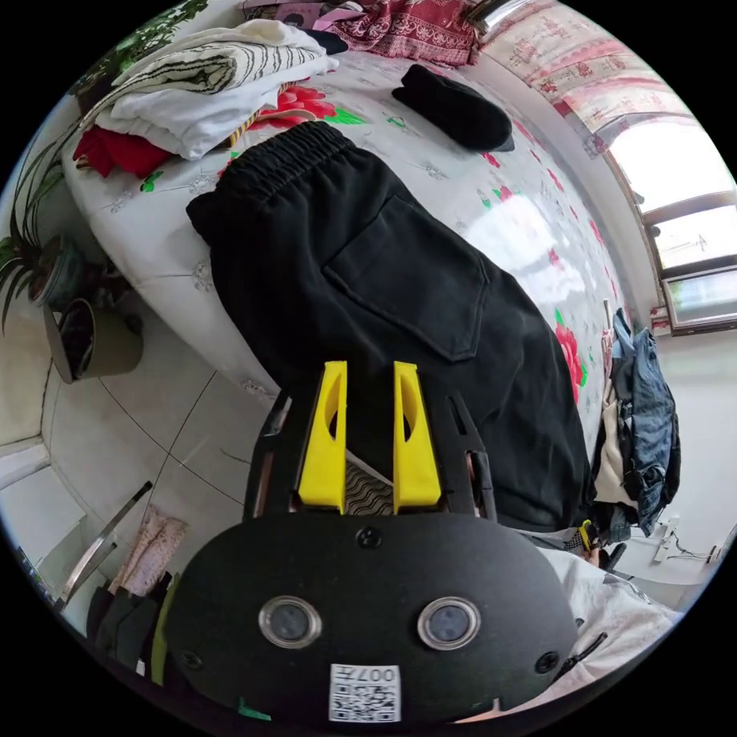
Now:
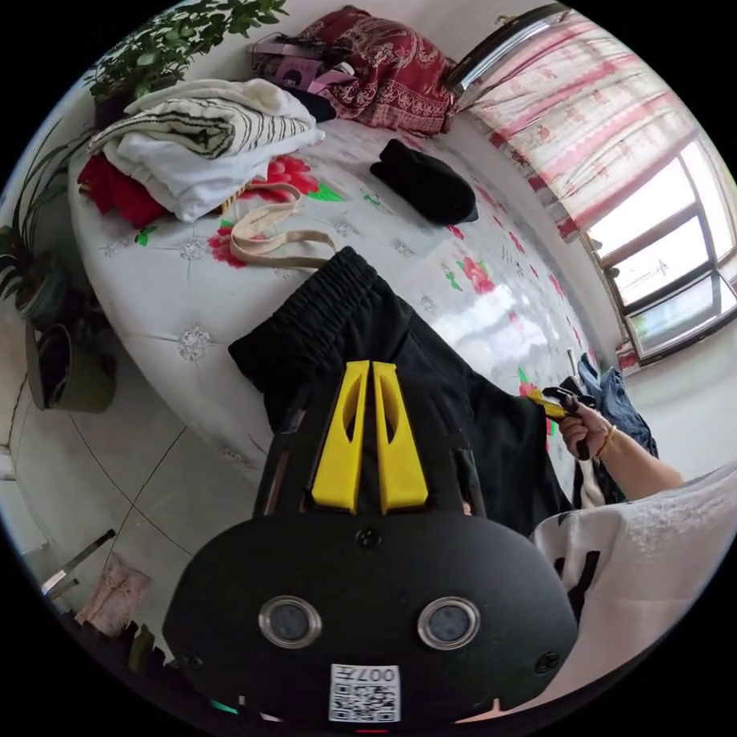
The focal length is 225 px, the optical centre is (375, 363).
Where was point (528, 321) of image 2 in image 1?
[568, 264]
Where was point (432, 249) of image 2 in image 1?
[465, 174]
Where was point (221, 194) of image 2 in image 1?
[228, 126]
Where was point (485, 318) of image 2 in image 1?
[524, 253]
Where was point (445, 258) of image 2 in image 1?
[480, 184]
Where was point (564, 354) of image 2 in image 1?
[600, 304]
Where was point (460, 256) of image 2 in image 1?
[496, 184]
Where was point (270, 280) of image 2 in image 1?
hidden
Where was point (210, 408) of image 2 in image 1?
[230, 339]
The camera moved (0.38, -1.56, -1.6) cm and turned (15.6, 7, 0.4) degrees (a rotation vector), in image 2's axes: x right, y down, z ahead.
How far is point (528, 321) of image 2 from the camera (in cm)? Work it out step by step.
Match in image 1: (568, 264)
Lens distortion: too large to triangulate
Depth by eye ≈ 59.5 cm
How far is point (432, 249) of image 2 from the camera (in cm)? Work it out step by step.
Match in image 1: (465, 174)
Lens distortion: too large to triangulate
Depth by eye ≈ 42.8 cm
